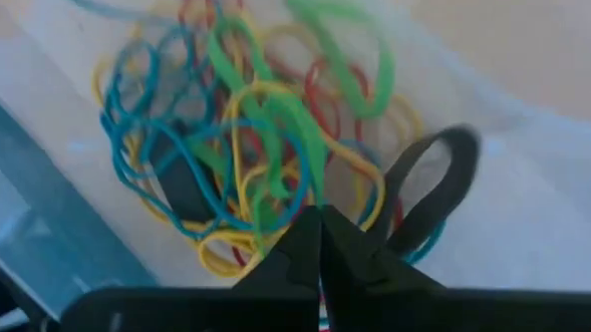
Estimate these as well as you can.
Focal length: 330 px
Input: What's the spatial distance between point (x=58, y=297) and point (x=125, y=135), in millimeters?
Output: around 84mm
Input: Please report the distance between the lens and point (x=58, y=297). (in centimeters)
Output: around 15.0cm
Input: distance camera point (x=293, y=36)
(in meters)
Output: around 0.154m
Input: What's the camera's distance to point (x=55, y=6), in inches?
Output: around 6.8in
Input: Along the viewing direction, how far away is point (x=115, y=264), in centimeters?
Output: around 17.8cm
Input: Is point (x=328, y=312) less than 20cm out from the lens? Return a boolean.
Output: true
